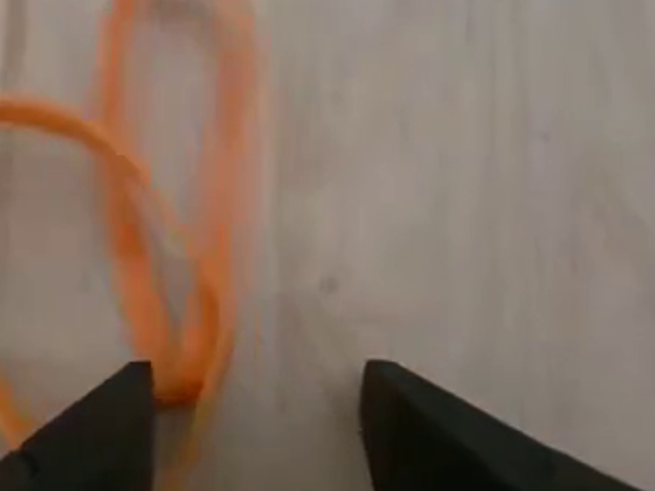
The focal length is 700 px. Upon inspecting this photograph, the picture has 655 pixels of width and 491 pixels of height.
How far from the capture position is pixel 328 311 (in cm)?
11.4

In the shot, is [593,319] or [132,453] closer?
[132,453]

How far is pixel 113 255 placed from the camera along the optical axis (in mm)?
108

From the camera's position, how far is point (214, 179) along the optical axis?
115mm

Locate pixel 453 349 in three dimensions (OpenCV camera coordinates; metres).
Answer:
(0.020, 0.017, 0.121)

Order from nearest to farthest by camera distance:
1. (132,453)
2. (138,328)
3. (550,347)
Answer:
1. (132,453)
2. (138,328)
3. (550,347)

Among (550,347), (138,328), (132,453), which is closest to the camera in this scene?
(132,453)

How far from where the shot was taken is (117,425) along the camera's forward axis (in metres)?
0.08

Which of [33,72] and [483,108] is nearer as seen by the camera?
[33,72]

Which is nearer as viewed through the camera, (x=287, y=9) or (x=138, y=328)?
(x=138, y=328)

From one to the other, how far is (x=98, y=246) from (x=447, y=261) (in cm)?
5.8

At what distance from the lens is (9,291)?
10.2cm

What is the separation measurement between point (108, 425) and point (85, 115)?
5.8 cm

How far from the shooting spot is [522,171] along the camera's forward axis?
0.436ft

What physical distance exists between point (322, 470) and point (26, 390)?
4.7cm

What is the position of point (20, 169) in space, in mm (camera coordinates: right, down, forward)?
(-50, -13, 108)

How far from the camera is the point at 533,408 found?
12.2 cm

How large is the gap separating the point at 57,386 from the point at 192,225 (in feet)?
0.11

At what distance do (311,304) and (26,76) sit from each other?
0.202 ft

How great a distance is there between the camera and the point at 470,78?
0.14m

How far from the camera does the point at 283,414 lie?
0.11 metres

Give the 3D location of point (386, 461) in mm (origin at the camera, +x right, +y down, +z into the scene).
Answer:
(7, 29, 95)

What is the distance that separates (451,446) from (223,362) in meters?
0.04
